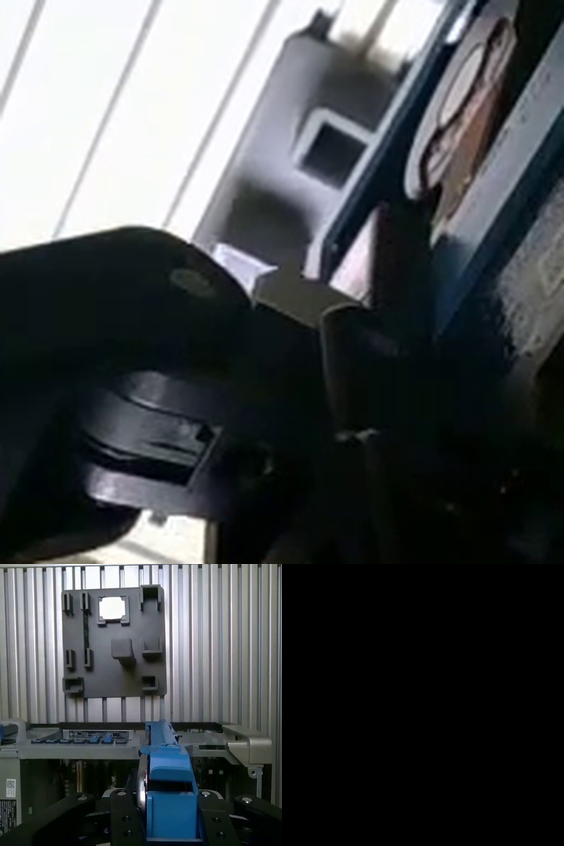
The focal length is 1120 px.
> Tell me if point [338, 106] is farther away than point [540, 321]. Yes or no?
Yes
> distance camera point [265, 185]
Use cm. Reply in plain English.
Measured from the camera, point [265, 185] is 48 cm away.
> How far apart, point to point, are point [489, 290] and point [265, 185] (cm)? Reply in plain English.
The 3D distance between point [489, 290] and point [265, 185] comes to 36 cm.
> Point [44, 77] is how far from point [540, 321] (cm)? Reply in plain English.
Measured in 3D, the distance from point [540, 321] to point [44, 77] is 40 cm.
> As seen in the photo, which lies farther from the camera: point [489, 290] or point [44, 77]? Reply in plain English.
Measured from the camera, the farther of point [489, 290] and point [44, 77] is point [44, 77].
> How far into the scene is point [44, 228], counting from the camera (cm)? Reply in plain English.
Point [44, 228] sits 52 cm from the camera.
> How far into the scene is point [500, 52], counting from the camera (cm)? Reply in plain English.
Point [500, 52] lies at roughly 16 cm from the camera.
